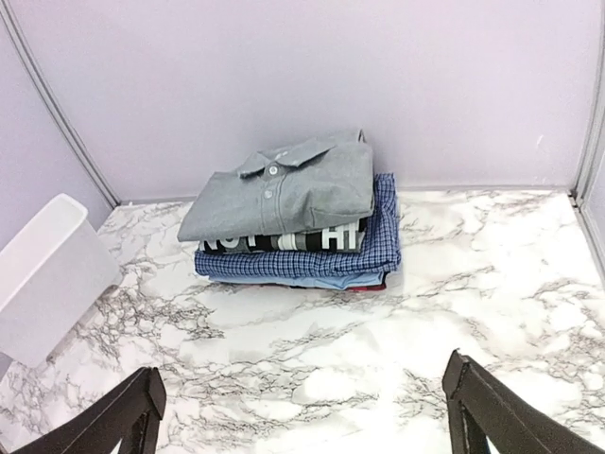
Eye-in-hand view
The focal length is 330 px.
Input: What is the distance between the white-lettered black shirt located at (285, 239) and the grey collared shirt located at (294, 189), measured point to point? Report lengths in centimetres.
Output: About 6.5cm apart.
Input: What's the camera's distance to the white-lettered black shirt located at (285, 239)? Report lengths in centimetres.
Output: That's 41.9cm.
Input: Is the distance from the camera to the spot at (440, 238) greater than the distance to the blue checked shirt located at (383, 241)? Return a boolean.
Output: True
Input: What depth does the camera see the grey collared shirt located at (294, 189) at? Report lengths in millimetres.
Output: Somewhere near 411mm.
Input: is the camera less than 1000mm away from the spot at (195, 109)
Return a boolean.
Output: True
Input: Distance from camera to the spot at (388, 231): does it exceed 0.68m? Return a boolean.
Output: False
